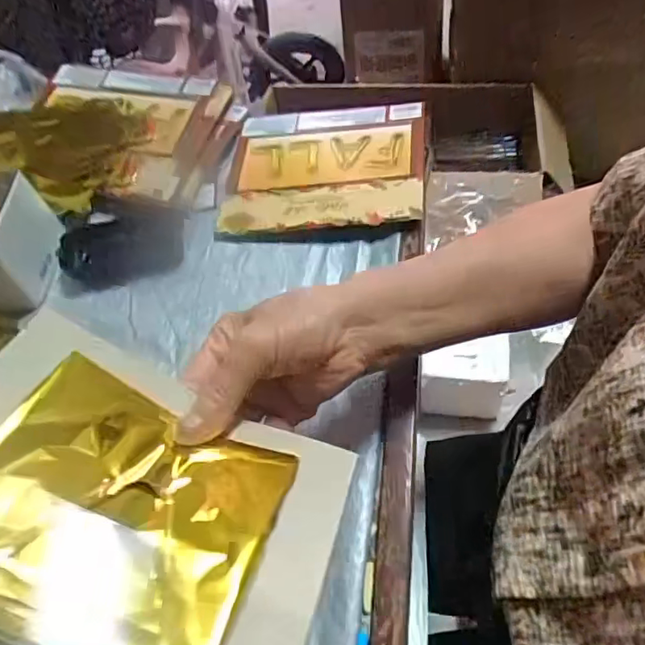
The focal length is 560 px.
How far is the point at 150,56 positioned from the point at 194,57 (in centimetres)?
18.9

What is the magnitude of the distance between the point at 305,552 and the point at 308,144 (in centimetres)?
41.0

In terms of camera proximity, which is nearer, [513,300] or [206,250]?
[513,300]

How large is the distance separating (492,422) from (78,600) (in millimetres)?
1008

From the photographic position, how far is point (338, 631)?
329mm

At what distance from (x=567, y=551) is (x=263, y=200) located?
396 millimetres

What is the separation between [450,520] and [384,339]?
33.7cm

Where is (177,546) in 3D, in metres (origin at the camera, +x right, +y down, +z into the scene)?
(-0.064, 0.100, 0.255)

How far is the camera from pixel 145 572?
241mm

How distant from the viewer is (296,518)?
287mm

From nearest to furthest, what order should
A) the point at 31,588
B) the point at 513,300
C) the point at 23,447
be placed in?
the point at 31,588
the point at 23,447
the point at 513,300

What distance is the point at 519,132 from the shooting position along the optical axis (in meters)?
1.360

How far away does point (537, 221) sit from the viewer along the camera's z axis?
0.386m

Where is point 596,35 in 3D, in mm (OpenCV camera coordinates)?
(614, -641, 1226)

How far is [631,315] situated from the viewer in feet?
1.061

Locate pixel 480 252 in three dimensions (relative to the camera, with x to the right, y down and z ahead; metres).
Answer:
(0.108, -0.047, 0.376)

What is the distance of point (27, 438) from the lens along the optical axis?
0.263m

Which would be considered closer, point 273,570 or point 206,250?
point 273,570

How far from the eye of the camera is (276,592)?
0.255m

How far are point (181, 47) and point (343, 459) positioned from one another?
1.322m

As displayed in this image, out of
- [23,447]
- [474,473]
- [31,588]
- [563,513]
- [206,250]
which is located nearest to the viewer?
[31,588]

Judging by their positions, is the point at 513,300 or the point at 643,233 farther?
the point at 513,300

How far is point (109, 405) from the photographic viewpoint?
296 mm
